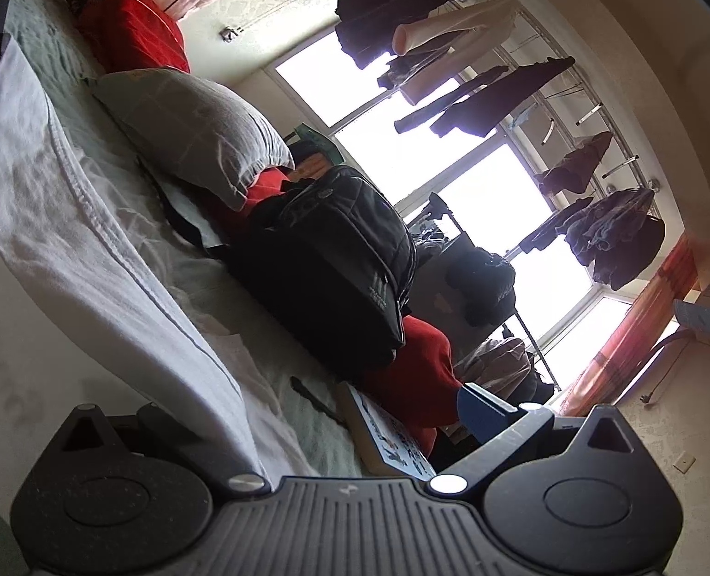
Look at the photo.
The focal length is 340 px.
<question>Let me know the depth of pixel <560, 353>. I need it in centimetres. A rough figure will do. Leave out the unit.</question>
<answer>241</answer>
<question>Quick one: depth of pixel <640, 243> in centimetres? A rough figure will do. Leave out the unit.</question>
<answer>133</answer>
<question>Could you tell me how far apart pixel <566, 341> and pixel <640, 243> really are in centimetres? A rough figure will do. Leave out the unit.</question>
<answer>138</answer>
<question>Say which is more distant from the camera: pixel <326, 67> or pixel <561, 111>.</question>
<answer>pixel <326, 67></answer>
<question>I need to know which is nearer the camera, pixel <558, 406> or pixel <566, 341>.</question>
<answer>pixel <558, 406></answer>
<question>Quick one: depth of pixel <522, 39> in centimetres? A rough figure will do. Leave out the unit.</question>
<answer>160</answer>
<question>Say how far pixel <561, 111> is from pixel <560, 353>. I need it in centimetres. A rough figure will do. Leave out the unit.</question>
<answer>187</answer>
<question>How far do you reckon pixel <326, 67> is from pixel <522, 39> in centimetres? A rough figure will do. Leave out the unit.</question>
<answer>146</answer>
